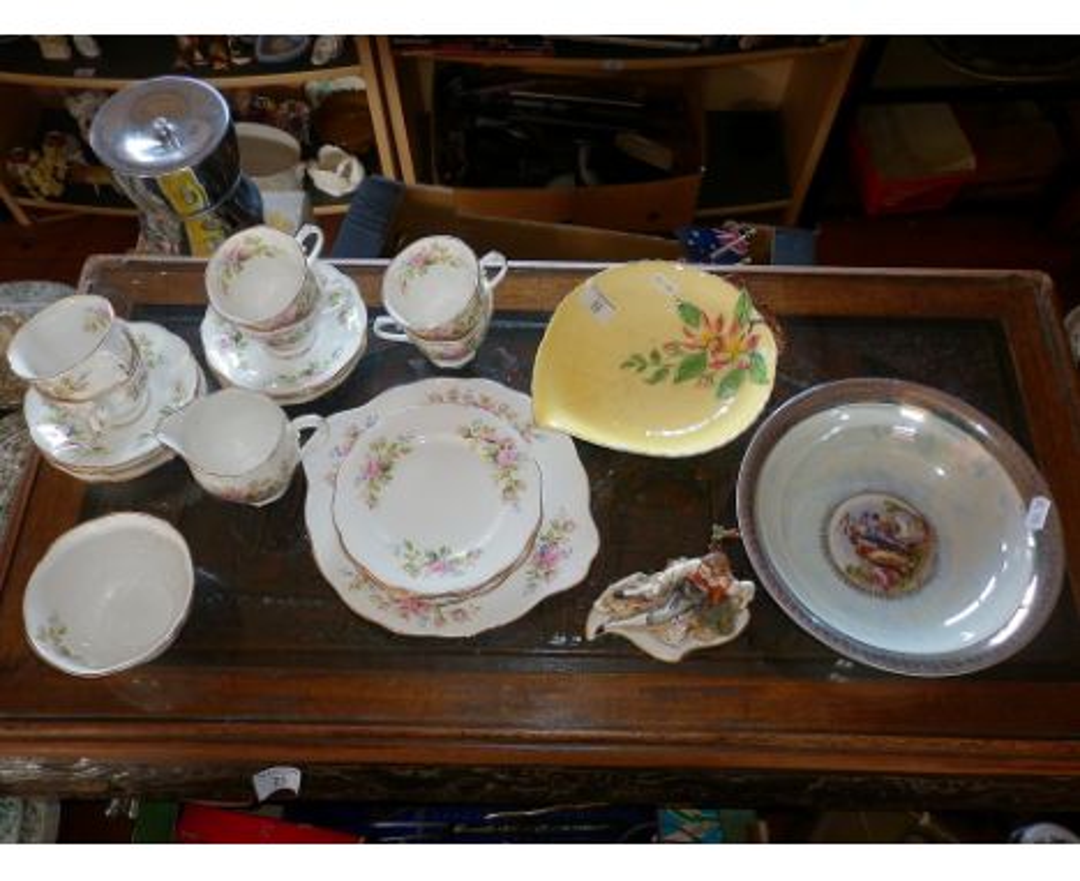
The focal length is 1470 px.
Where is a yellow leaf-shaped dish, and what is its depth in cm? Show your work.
Pixel: (654, 360)
Edges: (534, 370), (774, 354)
Span in pixels = sqrt((774 - 534)^2 + (370 - 354)^2) = 241 px
Physical span: about 19.8 cm
Depth = focal length * physical span / span in pixels = 1470 * 19.8 / 241 = 120.8 cm
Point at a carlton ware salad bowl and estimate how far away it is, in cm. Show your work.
Pixel: (901, 526)
Edges: (755, 437), (1046, 619)
Span in pixels = sqrt((1046 - 755)^2 + (619 - 437)^2) = 343 px
Physical span: about 26.9 cm
Depth = focal length * physical span / span in pixels = 1470 * 26.9 / 343 = 115.3 cm
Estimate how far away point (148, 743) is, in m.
1.090
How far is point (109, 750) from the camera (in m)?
1.093
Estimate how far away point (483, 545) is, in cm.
113.1
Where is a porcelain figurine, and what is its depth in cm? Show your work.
Pixel: (677, 605)
Edges: (587, 630), (753, 584)
Span in pixels = sqrt((753 - 587)^2 + (630 - 584)^2) = 172 px
Physical span: about 13.0 cm
Depth = focal length * physical span / span in pixels = 1470 * 13.0 / 172 = 111.1 cm
